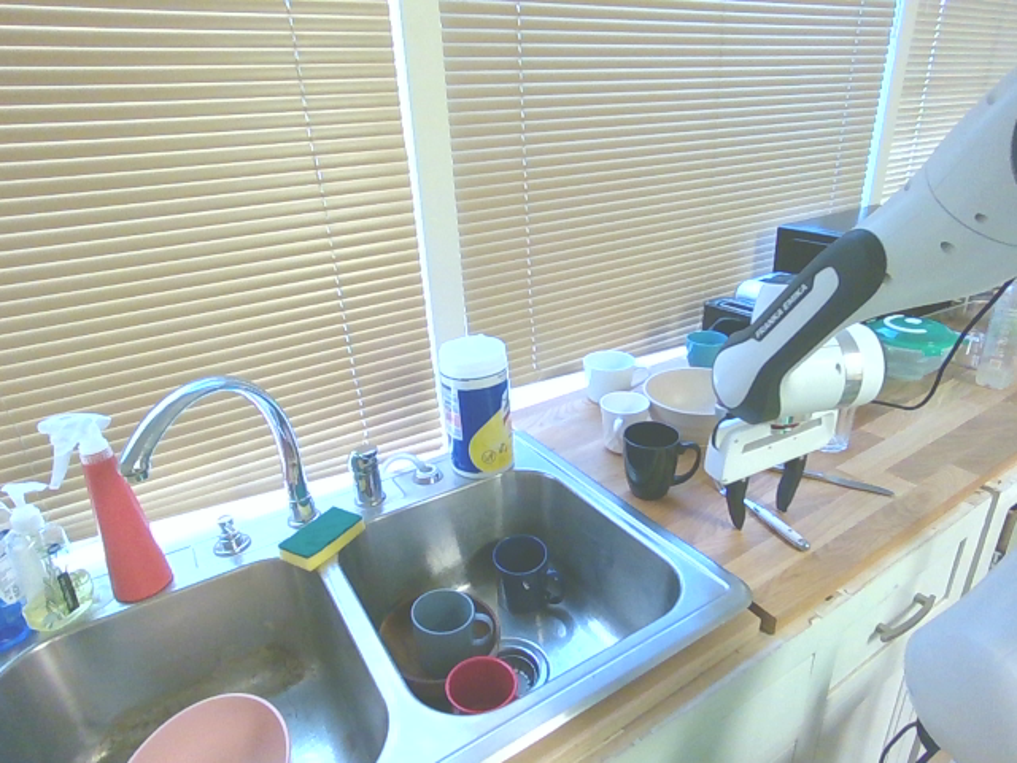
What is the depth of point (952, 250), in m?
0.455
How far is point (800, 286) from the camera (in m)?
0.554
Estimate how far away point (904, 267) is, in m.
0.478
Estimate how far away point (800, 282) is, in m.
0.554
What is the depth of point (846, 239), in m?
0.509
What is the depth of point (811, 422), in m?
0.819
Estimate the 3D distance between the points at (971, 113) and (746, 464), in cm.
46.5
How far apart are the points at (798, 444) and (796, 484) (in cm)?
7.6
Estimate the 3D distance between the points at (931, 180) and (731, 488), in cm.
46.8
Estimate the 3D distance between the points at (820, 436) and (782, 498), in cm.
10.9
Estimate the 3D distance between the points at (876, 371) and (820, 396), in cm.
6.3
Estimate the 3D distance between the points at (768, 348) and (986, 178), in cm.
22.1
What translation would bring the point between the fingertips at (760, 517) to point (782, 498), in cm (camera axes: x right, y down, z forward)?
3.4, -2.6, 0.7
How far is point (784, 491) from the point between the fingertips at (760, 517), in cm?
4.9
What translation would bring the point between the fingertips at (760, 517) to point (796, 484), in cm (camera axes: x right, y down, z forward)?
4.6, -4.9, -1.2
